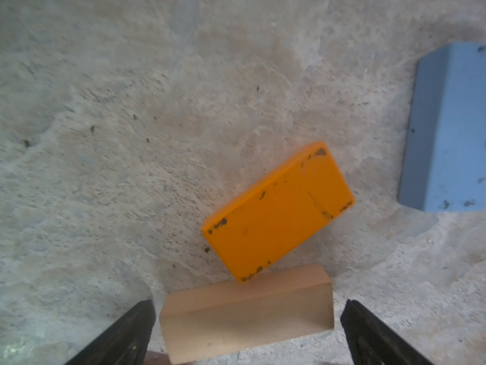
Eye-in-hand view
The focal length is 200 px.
If pixels are streamed from the bottom row upward, does the tan block located at (251, 318) arrive before the orange block located at (277, 211)?

yes

Sorting by position in the frame with the lowest in the image listed first, which of the tan block located at (251, 318) or the orange block located at (277, 211) comes first?

the tan block

